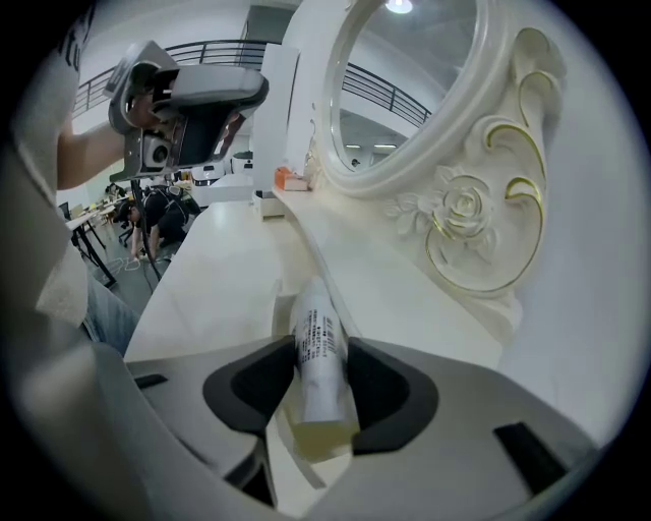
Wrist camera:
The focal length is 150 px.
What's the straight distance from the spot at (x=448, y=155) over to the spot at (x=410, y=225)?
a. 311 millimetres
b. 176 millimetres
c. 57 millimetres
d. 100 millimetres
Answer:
d. 100 millimetres
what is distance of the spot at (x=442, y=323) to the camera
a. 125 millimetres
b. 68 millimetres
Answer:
a. 125 millimetres
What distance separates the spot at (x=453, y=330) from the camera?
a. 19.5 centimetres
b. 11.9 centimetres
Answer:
b. 11.9 centimetres
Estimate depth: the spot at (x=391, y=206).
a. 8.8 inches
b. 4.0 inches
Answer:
a. 8.8 inches
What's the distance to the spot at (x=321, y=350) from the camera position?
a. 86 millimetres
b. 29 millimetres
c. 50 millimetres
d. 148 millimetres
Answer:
a. 86 millimetres
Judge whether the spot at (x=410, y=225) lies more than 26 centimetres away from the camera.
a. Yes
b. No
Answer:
b. No
